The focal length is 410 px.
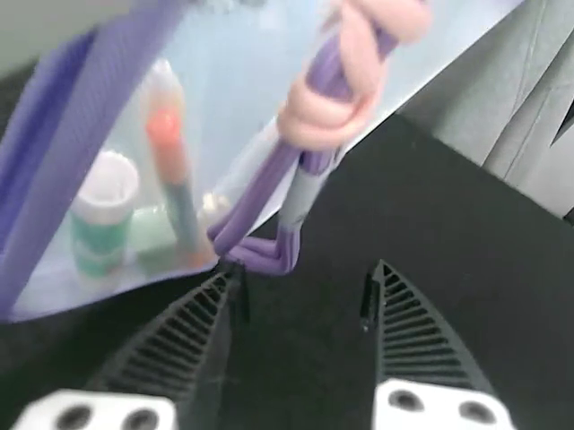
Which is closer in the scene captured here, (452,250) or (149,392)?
(149,392)

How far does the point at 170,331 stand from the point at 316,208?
219 millimetres

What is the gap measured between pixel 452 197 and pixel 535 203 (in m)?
0.102

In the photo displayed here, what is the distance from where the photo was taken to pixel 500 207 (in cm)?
38.2

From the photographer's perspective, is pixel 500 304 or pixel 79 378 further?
pixel 500 304

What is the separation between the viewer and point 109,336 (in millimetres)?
207

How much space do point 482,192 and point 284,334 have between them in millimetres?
261

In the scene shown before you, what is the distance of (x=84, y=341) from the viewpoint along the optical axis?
7.94 inches

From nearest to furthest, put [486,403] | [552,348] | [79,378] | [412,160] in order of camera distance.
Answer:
1. [486,403]
2. [79,378]
3. [552,348]
4. [412,160]

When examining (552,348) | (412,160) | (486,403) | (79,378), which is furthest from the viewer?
(412,160)

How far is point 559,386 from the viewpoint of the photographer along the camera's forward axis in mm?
263

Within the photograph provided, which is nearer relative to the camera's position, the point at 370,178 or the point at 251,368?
the point at 251,368

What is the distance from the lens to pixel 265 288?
0.252m

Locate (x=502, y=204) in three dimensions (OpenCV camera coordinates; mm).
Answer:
(208, -6, 386)

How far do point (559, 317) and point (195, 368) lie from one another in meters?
0.316

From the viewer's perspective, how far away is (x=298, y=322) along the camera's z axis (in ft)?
0.796

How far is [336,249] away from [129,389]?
0.218 m

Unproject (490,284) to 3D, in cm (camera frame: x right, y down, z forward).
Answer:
(15.7, 5.5, 30.8)

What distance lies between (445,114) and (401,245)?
38.5cm

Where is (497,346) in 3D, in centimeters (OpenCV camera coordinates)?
(14.3, 9.0, 27.1)

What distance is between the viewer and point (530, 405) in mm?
248

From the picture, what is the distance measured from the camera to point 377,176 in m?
0.358

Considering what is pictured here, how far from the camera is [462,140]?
25.02 inches
